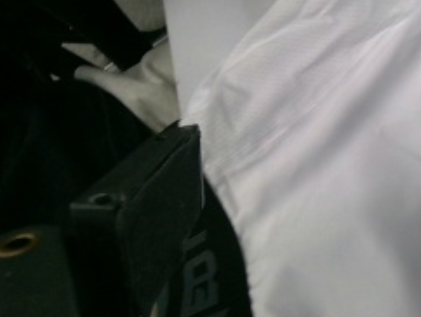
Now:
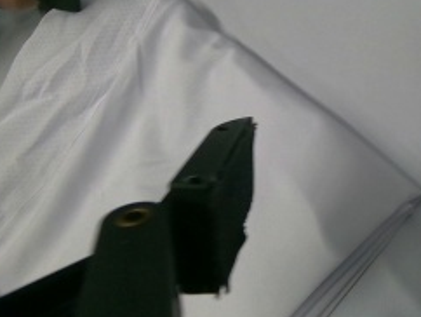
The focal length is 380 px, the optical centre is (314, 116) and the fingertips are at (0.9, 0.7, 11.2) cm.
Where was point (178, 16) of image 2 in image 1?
out of view
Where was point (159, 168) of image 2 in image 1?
out of view
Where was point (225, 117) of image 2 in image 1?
out of view
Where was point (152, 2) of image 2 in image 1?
out of view
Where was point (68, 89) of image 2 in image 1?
[350, 16]
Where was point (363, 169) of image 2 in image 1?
out of view
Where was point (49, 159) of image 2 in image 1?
[322, 82]
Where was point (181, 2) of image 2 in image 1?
out of view
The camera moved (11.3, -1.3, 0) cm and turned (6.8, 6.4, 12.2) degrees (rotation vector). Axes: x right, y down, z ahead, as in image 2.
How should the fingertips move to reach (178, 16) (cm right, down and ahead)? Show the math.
In image 1: out of view, so can't triangulate
Depth by eye ~ 18.5 cm
Right of the camera = (x - centre x) * depth / focal length = (178 - 314) * 18.5 / 380 = -6.6 cm
Down from the camera = (y - centre y) * depth / focal length = (16 - 116) * 18.5 / 380 = -4.9 cm
From the fingertips = (right, down, depth) - fingertips = (-6.6, -4.9, 18.5) - (0.9, 0.7, 11.2) = (-7.5, -5.6, 7.3) cm
Between the fingers? no
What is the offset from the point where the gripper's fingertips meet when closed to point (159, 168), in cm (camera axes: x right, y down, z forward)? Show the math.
In image 1: out of view, so can't triangulate
Depth by eye ~ 16.7 cm
Right of the camera = (x - centre x) * depth / focal length = (159 - 314) * 16.7 / 380 = -6.8 cm
Down from the camera = (y - centre y) * depth / focal length = (168 - 116) * 16.7 / 380 = 2.3 cm
From the fingertips = (right, down, depth) - fingertips = (-6.8, 2.3, 16.7) - (0.9, 0.7, 11.2) = (-7.7, 1.6, 5.5) cm
Between the fingers? no
